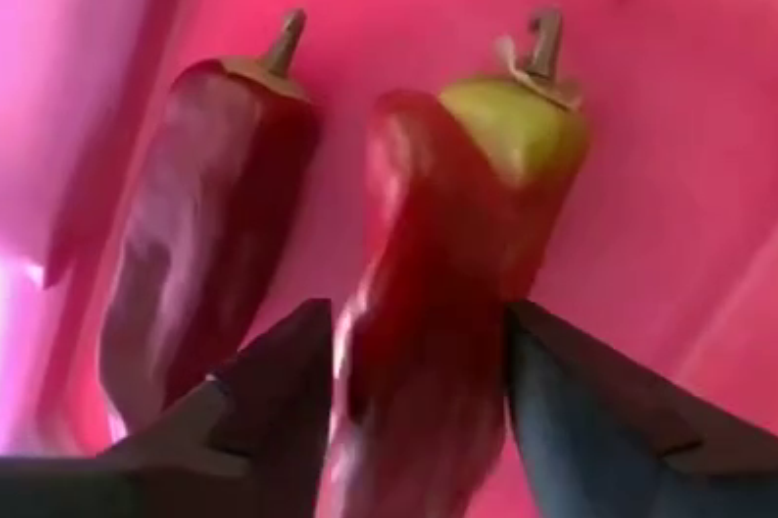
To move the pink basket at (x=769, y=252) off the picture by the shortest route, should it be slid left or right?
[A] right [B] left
[A] right
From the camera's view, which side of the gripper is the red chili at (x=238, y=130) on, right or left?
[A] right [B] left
[B] left
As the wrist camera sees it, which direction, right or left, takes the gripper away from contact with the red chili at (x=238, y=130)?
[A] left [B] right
[B] right
